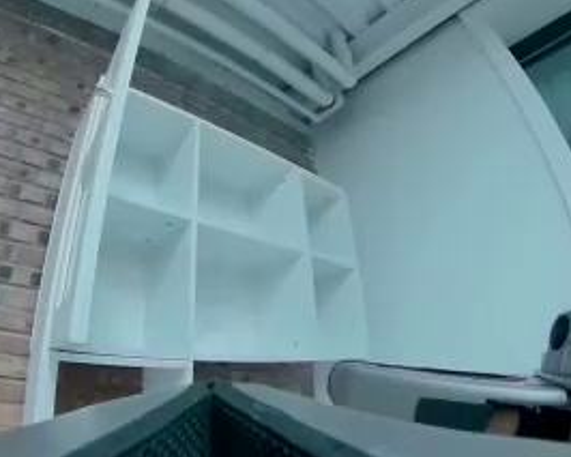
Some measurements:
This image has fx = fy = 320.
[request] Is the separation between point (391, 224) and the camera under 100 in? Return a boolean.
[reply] True
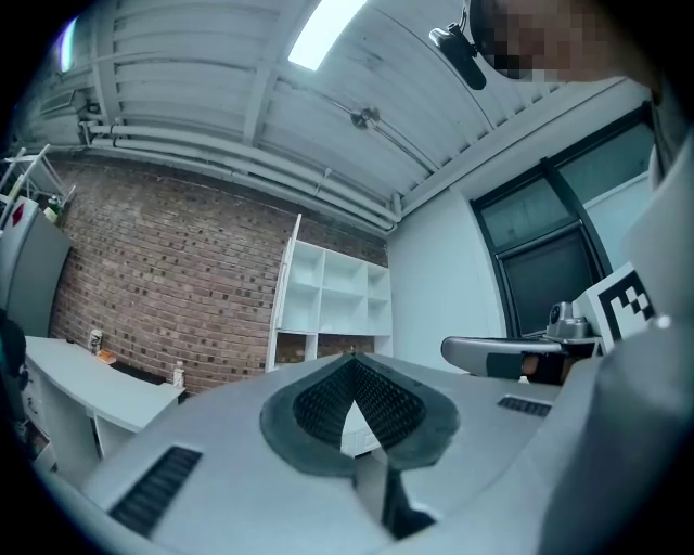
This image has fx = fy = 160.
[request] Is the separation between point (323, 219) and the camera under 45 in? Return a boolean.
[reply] False
